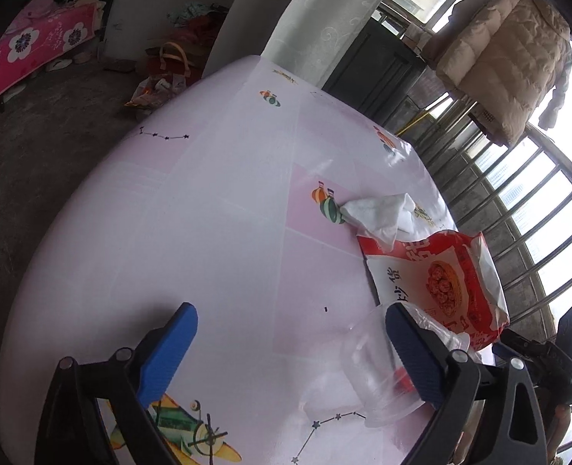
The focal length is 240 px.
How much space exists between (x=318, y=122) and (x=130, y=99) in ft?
3.769

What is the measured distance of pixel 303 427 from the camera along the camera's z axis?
0.103m

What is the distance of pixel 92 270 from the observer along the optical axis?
0.322 ft

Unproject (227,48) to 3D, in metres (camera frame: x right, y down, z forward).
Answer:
(-0.228, -0.718, 0.687)

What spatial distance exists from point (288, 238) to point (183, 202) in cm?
8.4

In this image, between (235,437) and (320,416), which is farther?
(320,416)

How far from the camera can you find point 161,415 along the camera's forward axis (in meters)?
0.076

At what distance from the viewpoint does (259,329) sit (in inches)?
5.14

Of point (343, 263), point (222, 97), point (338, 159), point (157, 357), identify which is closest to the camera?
point (157, 357)

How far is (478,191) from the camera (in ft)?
3.051

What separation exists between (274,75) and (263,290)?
0.456 m

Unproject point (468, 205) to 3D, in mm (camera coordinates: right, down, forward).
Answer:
(978, -155, 979)

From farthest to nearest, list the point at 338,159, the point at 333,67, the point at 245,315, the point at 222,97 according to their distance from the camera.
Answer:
1. the point at 333,67
2. the point at 338,159
3. the point at 222,97
4. the point at 245,315

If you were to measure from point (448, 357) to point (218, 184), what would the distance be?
0.182 m

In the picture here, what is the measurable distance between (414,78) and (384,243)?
95.9cm

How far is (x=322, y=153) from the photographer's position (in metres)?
0.297

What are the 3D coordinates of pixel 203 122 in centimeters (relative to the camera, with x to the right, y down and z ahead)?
(-8.5, -11.4, 21.5)

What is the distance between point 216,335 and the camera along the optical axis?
117mm

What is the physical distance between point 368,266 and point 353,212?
2.26 inches

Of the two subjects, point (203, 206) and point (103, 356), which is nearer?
point (103, 356)

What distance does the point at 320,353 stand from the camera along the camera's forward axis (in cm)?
13.9

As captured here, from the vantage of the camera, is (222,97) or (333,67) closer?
(222,97)

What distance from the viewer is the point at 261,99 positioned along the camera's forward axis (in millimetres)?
311
